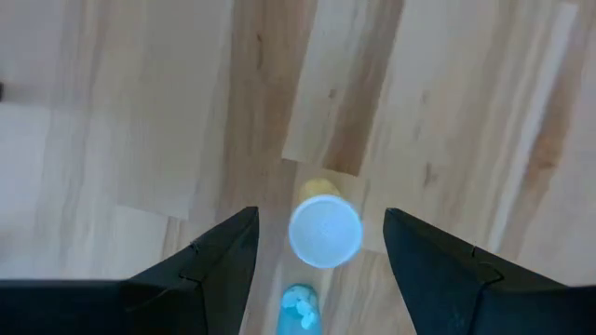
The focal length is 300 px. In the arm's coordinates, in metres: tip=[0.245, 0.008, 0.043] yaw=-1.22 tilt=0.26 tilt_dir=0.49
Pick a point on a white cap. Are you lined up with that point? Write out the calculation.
White cap: pixel (328, 240)
Where the gripper would land: (327, 221)
Gap right in the image ≈ 0.000 m
Gap up in the image ≈ -0.008 m
Image right, in the arm's axes = (cos(yaw), sin(yaw)) = (cos(-1.22), sin(-1.22)) = (0.344, -0.939)
Image up, in the arm's axes = (-sin(yaw), cos(yaw)) = (0.939, 0.344)
Move = gap right × image right + gap up × image up = 0.000 × (0.344, -0.939) + (-0.008) × (0.939, 0.344) = (-0.008, -0.003) m
Goal = tip + move = (0.245, 0.008) + (-0.008, -0.003) = (0.237, 0.005) m
Distance to move = √((-0.008)² + (-0.003)²) = 0.009 m
Lined up (within 0.02 m)? 0.009 < 0.02, so yes
